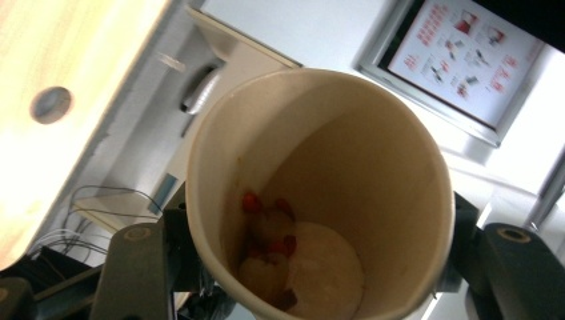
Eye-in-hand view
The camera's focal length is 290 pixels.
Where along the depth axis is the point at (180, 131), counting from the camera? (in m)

approx. 2.123m

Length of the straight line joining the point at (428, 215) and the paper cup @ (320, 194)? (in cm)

approx. 6.6cm

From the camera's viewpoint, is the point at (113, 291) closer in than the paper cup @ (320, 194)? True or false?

true

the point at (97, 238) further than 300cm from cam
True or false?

false

